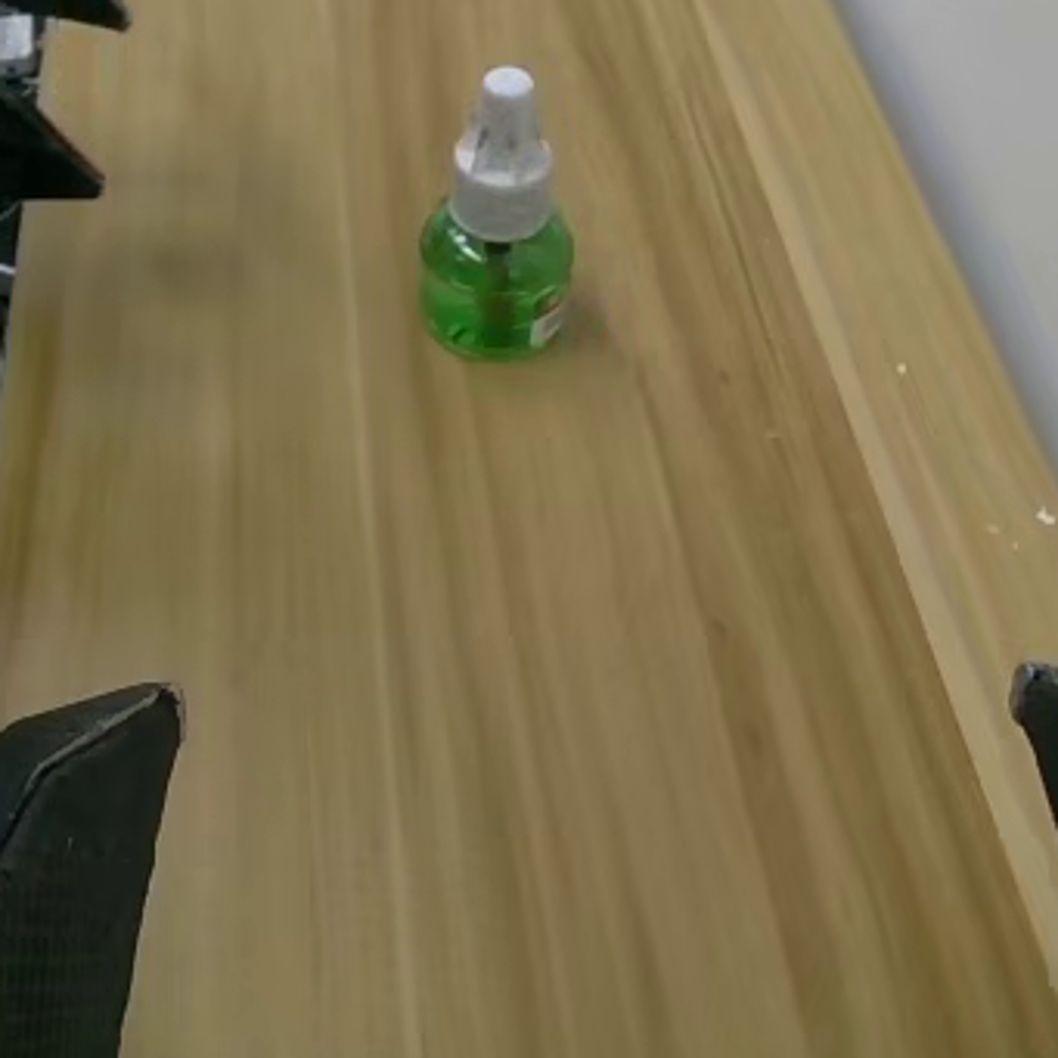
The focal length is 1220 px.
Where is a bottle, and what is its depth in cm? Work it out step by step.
Pixel: (497, 240)
Edge pixels: (435, 214), (556, 214)
Apparent size = 556 - 435 = 121 px
True size ~ 3.3 cm
Depth = focal length * true size / apparent size = 1220 * 3.3 / 121 = 33.3 cm
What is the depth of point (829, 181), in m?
0.405
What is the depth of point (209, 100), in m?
0.391
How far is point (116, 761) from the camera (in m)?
0.088
